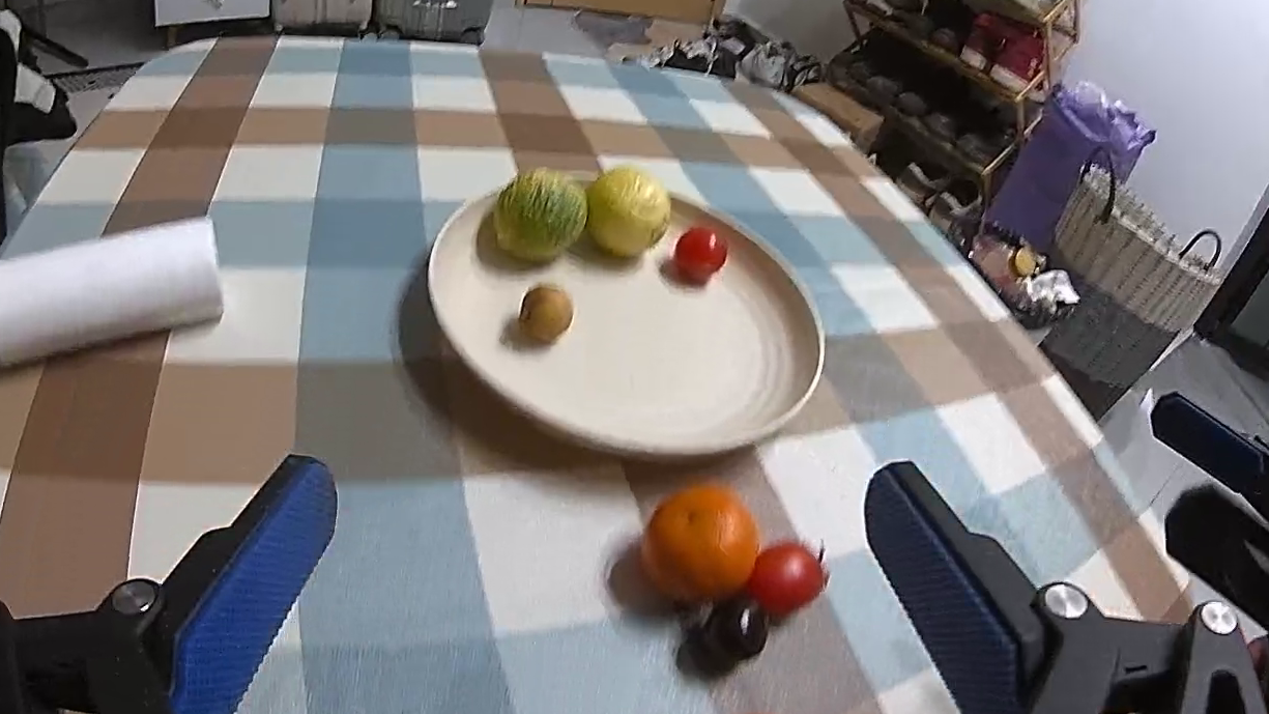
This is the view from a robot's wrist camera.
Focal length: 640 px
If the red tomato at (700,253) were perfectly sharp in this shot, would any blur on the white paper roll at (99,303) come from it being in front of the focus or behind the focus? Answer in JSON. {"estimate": "in front of the focus"}
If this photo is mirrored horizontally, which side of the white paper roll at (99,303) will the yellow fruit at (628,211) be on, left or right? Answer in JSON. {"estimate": "left"}
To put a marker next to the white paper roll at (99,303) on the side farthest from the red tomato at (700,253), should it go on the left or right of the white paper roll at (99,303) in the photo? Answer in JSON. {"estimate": "left"}
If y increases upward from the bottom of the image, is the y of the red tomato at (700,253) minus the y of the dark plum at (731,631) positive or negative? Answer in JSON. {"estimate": "positive"}
